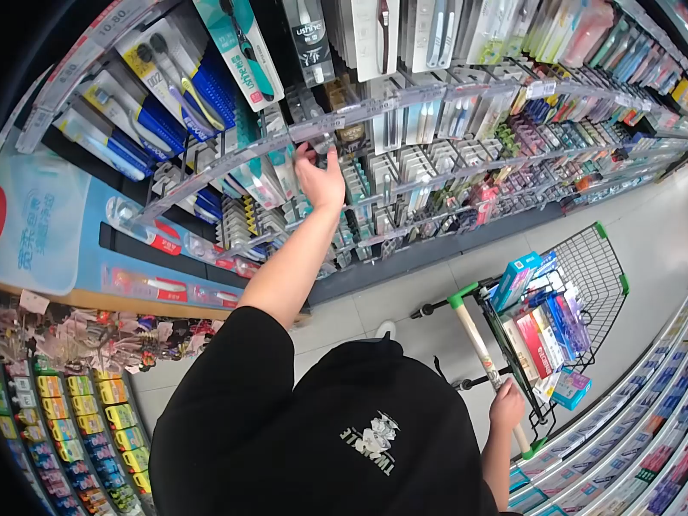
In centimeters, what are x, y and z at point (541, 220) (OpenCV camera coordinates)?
(133.4, -27.7, 141.8)

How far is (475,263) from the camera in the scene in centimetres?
148.0

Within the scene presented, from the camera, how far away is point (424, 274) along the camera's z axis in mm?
1499

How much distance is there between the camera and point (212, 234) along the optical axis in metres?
0.67

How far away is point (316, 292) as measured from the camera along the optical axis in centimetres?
147.5

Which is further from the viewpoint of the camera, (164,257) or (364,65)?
(164,257)

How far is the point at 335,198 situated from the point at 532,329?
60.5 cm

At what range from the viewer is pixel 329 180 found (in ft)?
1.51

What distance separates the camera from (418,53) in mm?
285

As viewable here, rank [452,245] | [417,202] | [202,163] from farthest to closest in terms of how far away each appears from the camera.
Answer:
1. [452,245]
2. [417,202]
3. [202,163]

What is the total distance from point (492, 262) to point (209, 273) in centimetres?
154.6

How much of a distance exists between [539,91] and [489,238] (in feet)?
4.06

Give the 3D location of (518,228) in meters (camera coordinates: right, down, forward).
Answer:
(1.094, -0.201, 1.398)

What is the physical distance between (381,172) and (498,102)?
359 mm

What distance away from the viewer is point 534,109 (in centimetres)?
54.2

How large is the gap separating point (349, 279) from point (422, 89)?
1.26 metres

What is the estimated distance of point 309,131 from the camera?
13.30 inches

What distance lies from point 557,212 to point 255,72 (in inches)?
78.63

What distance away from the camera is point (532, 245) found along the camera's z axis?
1.49 m

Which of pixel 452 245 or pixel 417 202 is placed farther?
pixel 452 245

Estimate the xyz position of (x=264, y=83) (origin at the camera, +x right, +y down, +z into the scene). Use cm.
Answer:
(-11.2, -23.2, 28.6)

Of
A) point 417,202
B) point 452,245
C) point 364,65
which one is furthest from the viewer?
point 452,245

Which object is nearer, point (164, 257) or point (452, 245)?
point (164, 257)
